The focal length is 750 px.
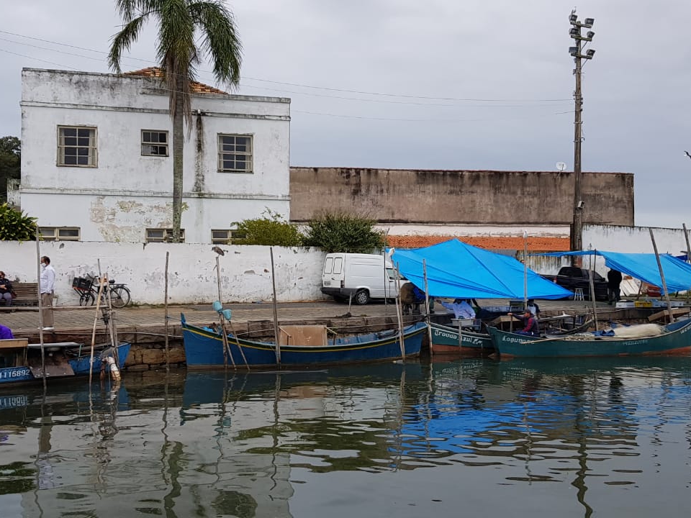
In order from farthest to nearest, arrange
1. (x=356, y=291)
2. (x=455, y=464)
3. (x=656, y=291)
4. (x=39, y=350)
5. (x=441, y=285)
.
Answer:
(x=656, y=291) > (x=356, y=291) > (x=441, y=285) > (x=39, y=350) > (x=455, y=464)

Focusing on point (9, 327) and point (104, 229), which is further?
point (104, 229)

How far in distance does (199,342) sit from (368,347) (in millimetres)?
4380

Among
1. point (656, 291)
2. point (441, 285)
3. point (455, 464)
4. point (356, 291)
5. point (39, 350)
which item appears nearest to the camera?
point (455, 464)

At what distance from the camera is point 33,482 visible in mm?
9373

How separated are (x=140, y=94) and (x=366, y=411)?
721 inches

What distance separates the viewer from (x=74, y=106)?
27.1 meters

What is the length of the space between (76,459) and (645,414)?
9.81 metres

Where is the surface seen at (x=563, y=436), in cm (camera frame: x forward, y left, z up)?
(1177, -345, -280)

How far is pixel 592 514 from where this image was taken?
827cm

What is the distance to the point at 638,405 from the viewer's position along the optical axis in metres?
14.6

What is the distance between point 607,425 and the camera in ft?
41.4

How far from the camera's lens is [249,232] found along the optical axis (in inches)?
1062

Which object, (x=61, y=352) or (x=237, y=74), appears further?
(x=237, y=74)

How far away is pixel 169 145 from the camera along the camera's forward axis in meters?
28.0

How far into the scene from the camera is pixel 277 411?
45.7ft

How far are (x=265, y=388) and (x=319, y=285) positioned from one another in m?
10.6

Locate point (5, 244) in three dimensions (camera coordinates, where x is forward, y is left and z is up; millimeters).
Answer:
(22075, 9915, 409)

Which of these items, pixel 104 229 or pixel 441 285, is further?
pixel 104 229

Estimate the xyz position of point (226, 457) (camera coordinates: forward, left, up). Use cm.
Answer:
(1049, 166, -278)

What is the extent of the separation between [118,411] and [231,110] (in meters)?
17.1

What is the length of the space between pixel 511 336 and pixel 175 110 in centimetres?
1432

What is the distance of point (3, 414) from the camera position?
44.6 feet
